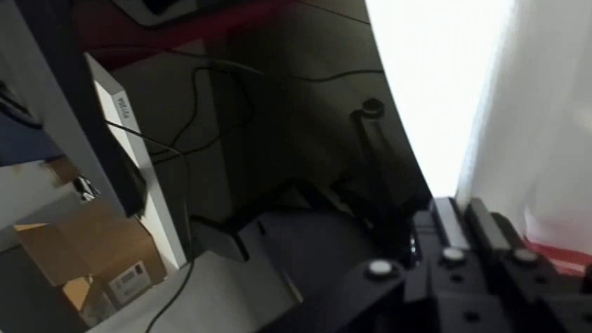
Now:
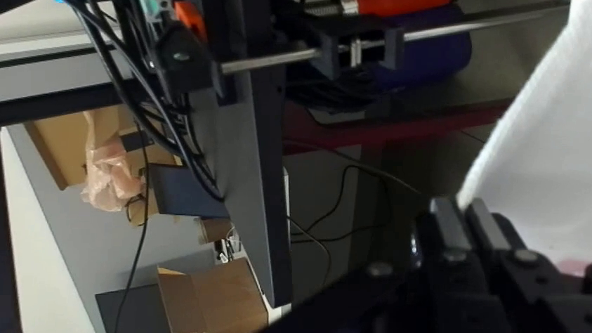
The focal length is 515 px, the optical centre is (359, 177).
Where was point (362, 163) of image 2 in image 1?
[210, 59]
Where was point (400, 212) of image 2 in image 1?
[264, 104]
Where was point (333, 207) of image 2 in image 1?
[193, 116]
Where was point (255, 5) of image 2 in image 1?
out of view
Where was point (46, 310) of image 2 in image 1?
out of view
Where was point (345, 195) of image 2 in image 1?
[202, 101]
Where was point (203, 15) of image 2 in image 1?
out of view
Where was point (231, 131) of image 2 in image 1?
[12, 43]
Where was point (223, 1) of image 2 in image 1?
out of view
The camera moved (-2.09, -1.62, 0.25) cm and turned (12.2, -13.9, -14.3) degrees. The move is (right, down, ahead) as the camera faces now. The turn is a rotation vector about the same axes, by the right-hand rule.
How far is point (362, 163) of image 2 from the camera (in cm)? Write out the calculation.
Same point in image 1: (210, 59)
Lens distortion: small
Corrected for the turn = (210, 59) rotated by (-12.2, 13.9, 14.3) degrees = (359, 156)
Disparity in y = 156 − 163 = -7 px, too small to triangulate
Depth by eye ≈ 260.1 cm
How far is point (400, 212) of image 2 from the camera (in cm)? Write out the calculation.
Same point in image 1: (264, 104)
Lens distortion: small
Corrected for the turn = (264, 104) rotated by (-12.2, 13.9, 14.3) degrees = (396, 209)
Disparity in x = 396 − 400 = -4 px, too small to triangulate
Depth by eye ≈ 242.9 cm
